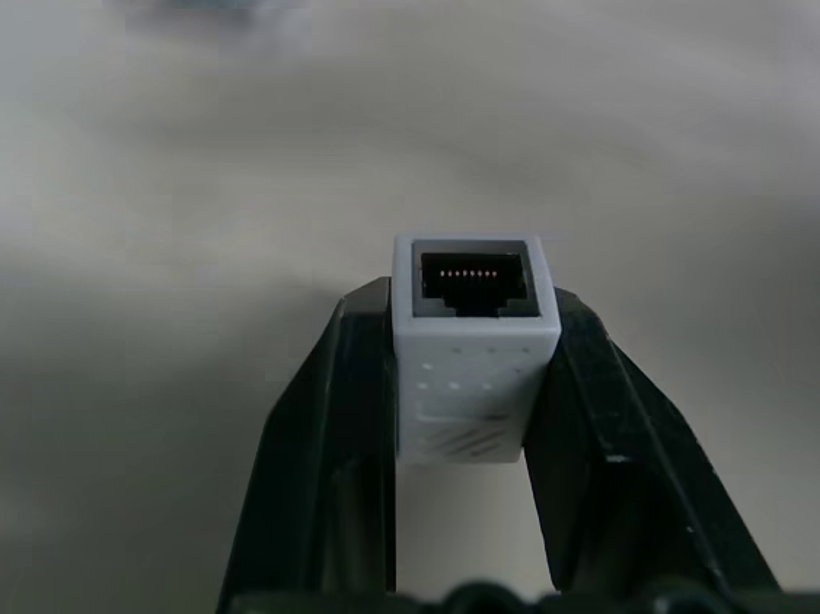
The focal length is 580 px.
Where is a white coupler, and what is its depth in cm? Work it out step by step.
Position in the image: (465, 338)
Edge pixels: (395, 349), (554, 349)
Apparent span = 554 - 395 = 159 px
Real span ≈ 2.0 cm
Depth = focal length * real span / apparent span = 580 * 2.0 / 159 = 7.3 cm
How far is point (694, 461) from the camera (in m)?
0.060
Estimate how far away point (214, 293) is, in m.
0.113
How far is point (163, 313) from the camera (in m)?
0.109
